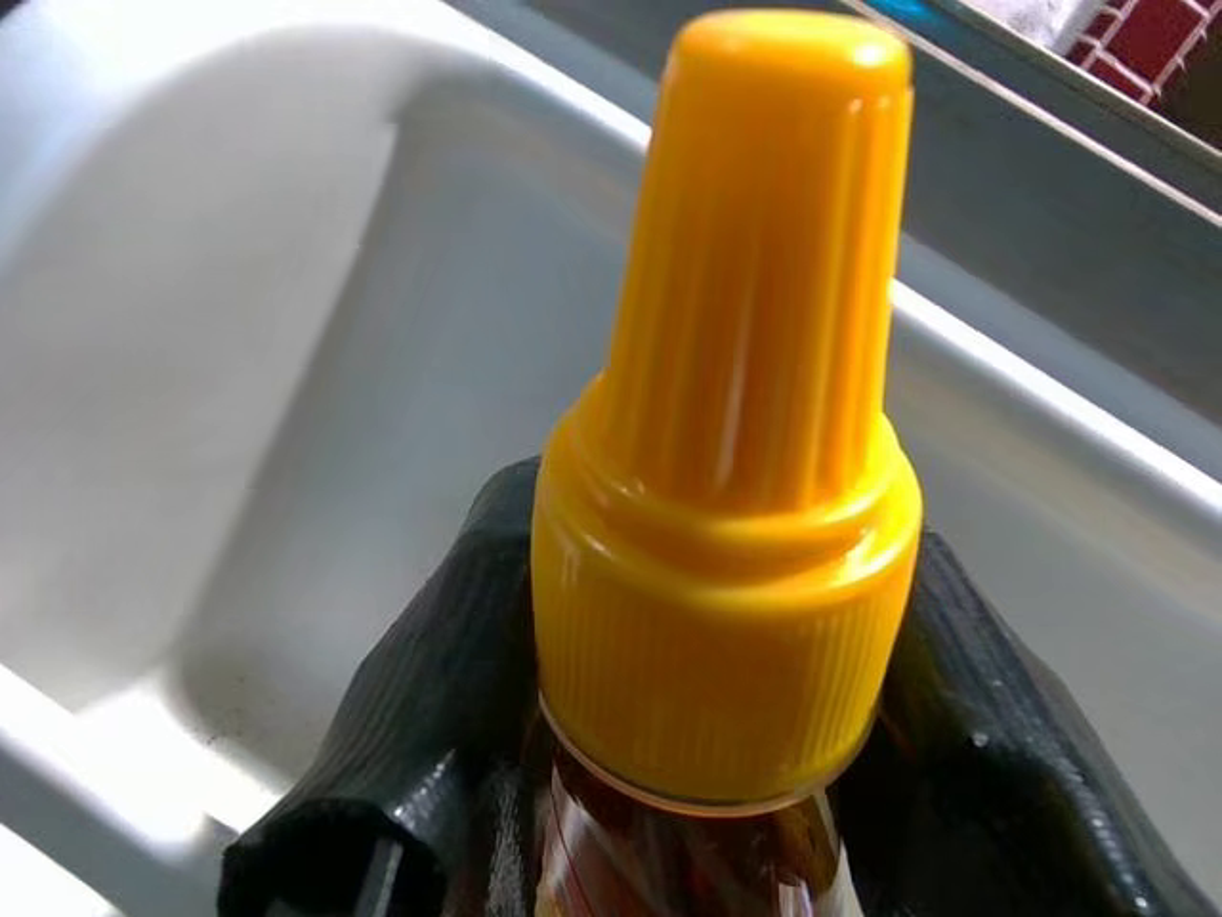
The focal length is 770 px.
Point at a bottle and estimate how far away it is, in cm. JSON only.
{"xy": [737, 495], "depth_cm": 5.4}
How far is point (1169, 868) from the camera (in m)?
0.056
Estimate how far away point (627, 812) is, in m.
0.065
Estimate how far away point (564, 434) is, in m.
0.063
